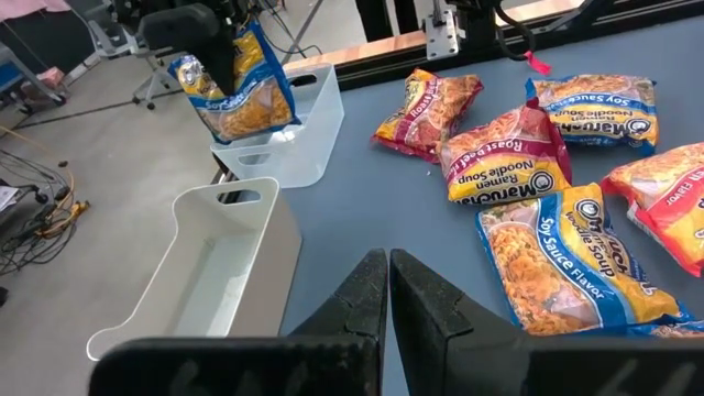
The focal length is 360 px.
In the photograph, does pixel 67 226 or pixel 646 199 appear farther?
pixel 67 226

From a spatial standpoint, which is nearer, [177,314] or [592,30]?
[177,314]

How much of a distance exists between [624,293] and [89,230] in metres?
2.64

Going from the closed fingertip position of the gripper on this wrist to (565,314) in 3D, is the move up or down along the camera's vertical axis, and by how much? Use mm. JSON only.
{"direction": "down", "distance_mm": 60}

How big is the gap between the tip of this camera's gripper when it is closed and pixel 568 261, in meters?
0.22

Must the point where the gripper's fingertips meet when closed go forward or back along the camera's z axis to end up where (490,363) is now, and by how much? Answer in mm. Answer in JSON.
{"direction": "back", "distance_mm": 66}

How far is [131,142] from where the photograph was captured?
2.89m

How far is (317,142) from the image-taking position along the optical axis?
46.9cm

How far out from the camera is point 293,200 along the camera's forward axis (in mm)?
469

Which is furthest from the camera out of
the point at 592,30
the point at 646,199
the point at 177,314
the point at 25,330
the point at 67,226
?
the point at 67,226

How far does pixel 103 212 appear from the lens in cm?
226.0

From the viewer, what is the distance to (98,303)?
1683 millimetres

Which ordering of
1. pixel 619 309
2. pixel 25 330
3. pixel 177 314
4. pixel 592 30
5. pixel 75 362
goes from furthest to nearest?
pixel 25 330 → pixel 75 362 → pixel 592 30 → pixel 177 314 → pixel 619 309

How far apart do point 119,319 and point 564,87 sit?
73.09 inches

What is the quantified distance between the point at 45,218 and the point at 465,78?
2.98 metres

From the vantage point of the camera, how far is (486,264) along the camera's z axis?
325 mm

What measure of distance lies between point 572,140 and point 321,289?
303 millimetres

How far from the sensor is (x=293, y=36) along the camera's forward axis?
10.833ft

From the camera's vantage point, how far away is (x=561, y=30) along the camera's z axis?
0.52 metres

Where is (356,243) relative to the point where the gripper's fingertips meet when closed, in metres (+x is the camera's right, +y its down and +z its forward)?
(-0.008, 0.027, 0.279)

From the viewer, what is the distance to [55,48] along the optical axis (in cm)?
423.0

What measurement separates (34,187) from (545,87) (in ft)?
11.04

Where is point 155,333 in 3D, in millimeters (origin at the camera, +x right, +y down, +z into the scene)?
(-200, 133, 355)

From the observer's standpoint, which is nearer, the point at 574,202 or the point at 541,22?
the point at 574,202

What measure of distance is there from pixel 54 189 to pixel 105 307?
5.092ft

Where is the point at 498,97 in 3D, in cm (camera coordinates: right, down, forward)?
(19.8, -14.4, 48.8)

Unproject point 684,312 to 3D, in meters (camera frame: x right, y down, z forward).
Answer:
(0.222, 0.075, 0.237)
